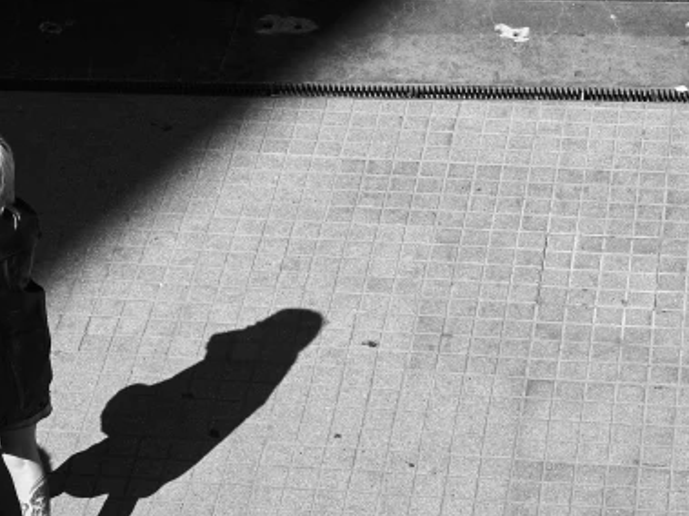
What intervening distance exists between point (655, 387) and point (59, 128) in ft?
10.2

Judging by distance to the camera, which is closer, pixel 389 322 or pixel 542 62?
pixel 389 322

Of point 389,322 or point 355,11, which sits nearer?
point 389,322

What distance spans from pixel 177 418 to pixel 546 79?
264 cm

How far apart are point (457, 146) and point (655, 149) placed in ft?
2.81

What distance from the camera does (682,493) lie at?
6.19 meters

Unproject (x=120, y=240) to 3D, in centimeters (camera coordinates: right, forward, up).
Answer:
(-91, 754, 7)

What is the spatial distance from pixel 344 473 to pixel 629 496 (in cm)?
99

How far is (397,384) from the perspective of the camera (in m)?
6.73

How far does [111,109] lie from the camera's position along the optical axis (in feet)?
27.5

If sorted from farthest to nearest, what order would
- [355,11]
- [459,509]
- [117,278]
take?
[355,11]
[117,278]
[459,509]

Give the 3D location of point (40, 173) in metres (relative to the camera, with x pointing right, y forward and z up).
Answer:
(-1.31, 8.00, 0.37)

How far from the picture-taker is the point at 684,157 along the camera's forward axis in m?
7.71

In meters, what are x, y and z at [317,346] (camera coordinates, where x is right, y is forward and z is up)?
(-0.10, 6.92, -0.33)

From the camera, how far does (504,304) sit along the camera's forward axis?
7.02m

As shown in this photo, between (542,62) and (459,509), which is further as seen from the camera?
(542,62)

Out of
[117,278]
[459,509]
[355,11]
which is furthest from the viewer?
[355,11]

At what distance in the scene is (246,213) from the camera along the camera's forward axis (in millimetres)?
7635

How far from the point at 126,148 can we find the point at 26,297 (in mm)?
2563

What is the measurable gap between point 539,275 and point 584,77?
1.51 metres

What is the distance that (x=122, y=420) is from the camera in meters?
6.69

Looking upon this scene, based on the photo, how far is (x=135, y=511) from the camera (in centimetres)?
634

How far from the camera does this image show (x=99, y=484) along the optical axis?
6445 mm
